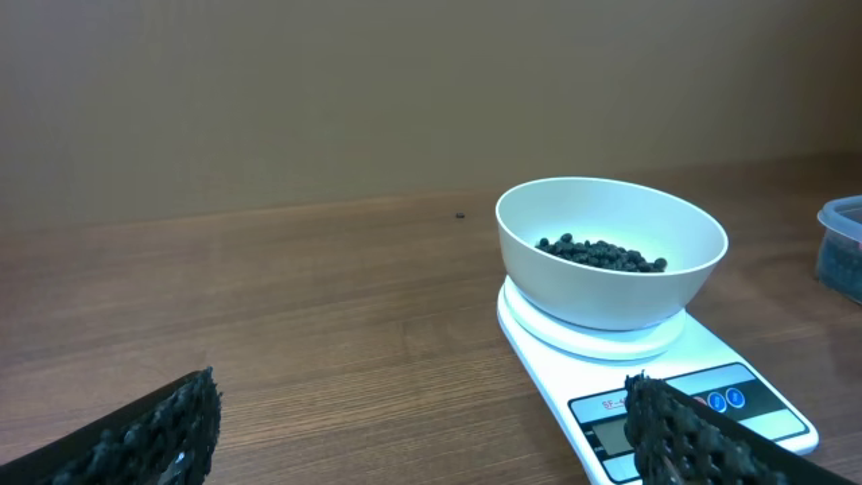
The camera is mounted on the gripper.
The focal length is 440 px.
Query: How far ahead of the fingertips, along the approach axis, is the white bowl at x=621, y=213?
Result: 29.6 cm.
Query: Is the white bowl at x=621, y=213 left or right of the gripper, and by how much?
Result: 17.2 cm to the right.
Query: What is the fingertip distance to the scale at x=579, y=359?
Result: 24.3 cm.
